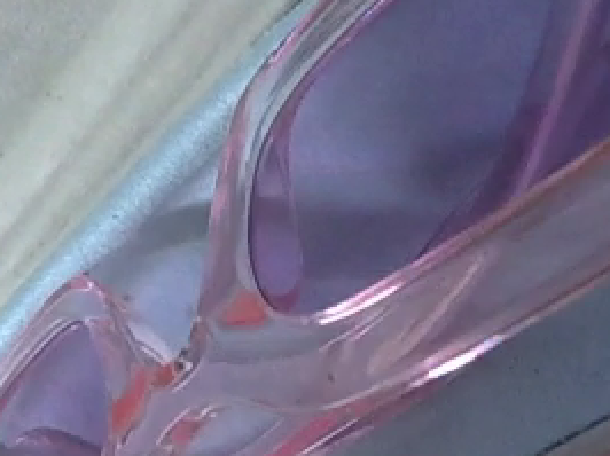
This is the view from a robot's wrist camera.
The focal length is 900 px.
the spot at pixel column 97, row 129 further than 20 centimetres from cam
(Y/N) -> N.
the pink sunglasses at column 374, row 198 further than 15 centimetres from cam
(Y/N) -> N.
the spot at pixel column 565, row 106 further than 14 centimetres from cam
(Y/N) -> N.
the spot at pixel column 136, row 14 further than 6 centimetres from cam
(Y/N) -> Y.
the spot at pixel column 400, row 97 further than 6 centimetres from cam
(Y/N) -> Y.
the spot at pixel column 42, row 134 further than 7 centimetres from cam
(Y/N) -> Y.
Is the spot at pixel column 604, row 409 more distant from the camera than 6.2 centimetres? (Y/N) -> Y.
